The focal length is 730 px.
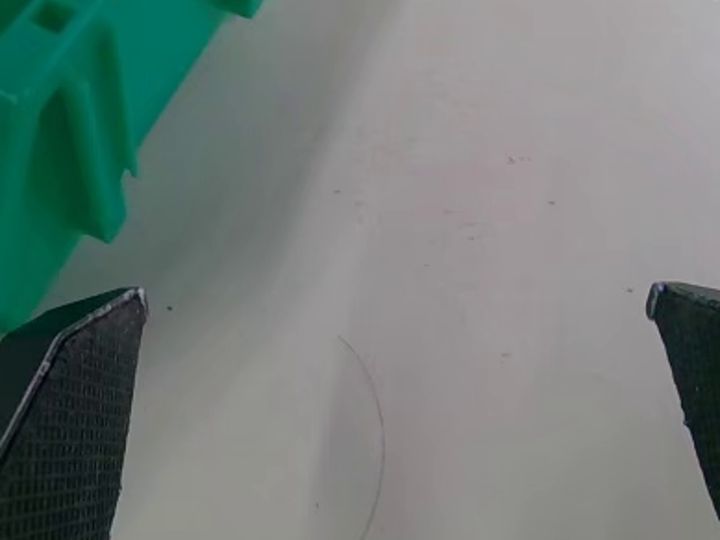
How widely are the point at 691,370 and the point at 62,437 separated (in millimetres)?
76

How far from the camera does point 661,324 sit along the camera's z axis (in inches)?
4.08

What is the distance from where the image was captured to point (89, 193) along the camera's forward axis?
14.8cm

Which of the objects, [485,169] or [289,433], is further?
[485,169]

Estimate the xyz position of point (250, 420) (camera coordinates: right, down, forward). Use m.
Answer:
(-0.026, 0.035, 0.169)

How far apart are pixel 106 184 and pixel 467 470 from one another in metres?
0.105

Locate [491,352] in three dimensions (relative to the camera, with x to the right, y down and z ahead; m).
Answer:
(0.033, 0.021, 0.192)

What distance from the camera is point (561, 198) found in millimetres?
224

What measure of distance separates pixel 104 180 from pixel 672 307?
4.31 inches

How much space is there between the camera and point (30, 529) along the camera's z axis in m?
0.062

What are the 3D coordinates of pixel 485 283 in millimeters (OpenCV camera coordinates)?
(34, 4, 203)

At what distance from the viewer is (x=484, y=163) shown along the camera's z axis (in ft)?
0.736

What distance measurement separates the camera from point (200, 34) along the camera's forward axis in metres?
0.206

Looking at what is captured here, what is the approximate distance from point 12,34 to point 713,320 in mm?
111

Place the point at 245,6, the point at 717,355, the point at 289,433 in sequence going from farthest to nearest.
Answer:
the point at 245,6, the point at 289,433, the point at 717,355

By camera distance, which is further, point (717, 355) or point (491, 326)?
point (491, 326)

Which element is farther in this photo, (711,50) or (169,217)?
(711,50)

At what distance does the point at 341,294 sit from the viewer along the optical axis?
19.1cm

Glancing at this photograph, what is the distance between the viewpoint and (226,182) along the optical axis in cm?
19.9

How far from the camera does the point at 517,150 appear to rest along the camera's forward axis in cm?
23.0

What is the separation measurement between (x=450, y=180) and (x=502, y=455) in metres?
0.082

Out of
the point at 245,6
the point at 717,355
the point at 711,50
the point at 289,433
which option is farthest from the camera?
the point at 711,50

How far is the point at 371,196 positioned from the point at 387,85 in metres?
0.044
